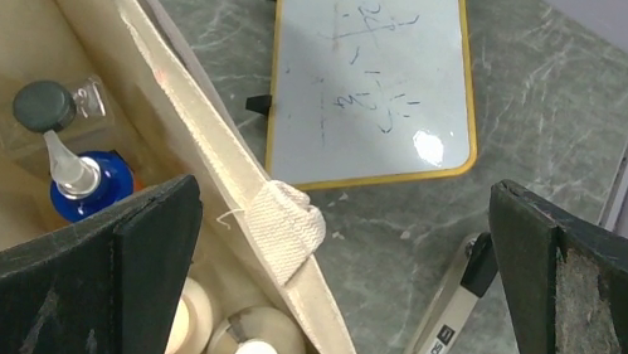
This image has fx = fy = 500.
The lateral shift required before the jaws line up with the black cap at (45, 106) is 0.210 m to the left.
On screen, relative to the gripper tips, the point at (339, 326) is lower.
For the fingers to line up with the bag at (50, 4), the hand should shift 0.215 m to the left.
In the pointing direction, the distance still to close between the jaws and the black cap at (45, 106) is 0.136 m.
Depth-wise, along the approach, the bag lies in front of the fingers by 0.199 m.
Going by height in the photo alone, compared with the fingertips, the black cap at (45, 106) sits higher.
